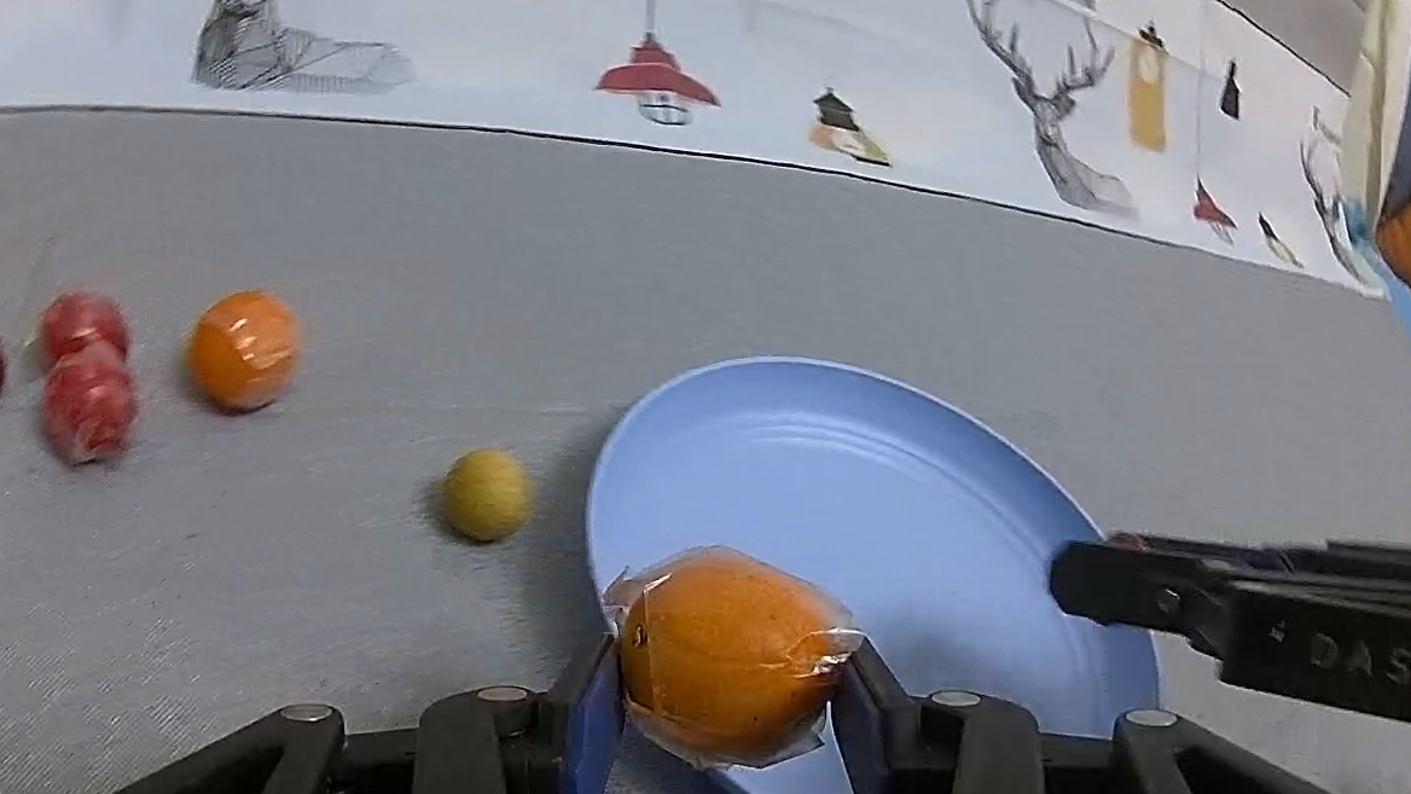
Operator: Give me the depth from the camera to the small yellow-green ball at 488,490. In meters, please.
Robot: 0.251 m
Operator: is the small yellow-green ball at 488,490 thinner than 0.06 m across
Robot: Yes
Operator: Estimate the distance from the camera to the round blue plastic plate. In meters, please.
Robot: 0.332 m
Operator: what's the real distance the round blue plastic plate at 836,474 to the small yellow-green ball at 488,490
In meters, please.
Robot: 0.135 m
